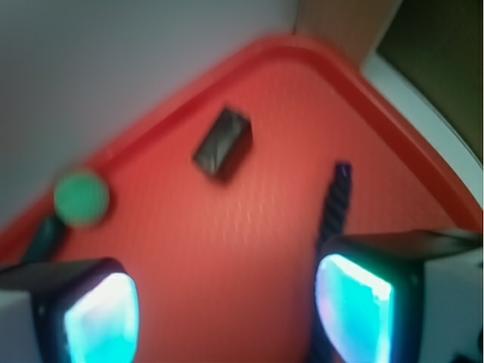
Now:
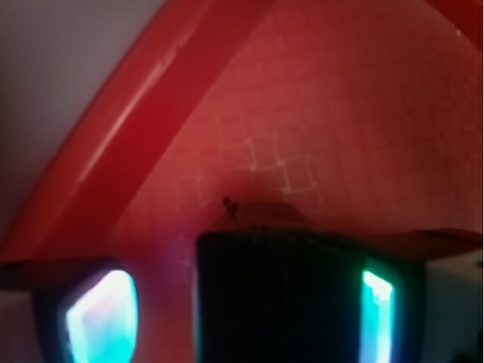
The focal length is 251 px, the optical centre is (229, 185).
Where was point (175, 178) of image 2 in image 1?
[204, 115]
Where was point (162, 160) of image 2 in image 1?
[201, 108]
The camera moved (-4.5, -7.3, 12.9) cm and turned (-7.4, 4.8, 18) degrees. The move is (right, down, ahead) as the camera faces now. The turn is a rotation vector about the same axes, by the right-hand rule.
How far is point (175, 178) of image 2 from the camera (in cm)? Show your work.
Match in image 1: (204, 115)
Lens distortion: small
Without the rotation = (204, 115) rotated by (7.4, -4.8, -18) degrees = (154, 93)
Disparity in y = 93 - 178 = -85 px
Pixels from centre = 93 - 185 = -92 px
Depth = (focal length × move down - pixels from centre × move ahead) / disparity = (251 × (-7.3) - (-92) × 12.9) / (-85) = (-1832.3 - (-1186.8)) / (-85) = -645.5 / (-85) = 7.6 cm
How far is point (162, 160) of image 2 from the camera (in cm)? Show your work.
Match in image 1: (201, 108)
Lens distortion: small
Without the rotation = (201, 108) rotated by (7.4, -4.8, -18) degrees = (149, 87)
Disparity in y = 87 - 160 = -73 px
Pixels from centre = 87 - 185 = -98 px
Depth = (focal length × move down - pixels from centre × move ahead) / disparity = (251 × (-7.3) - (-98) × 12.9) / (-73) = (-1832.3 - (-1264.2)) / (-73) = -568.1 / (-73) = 7.8 cm
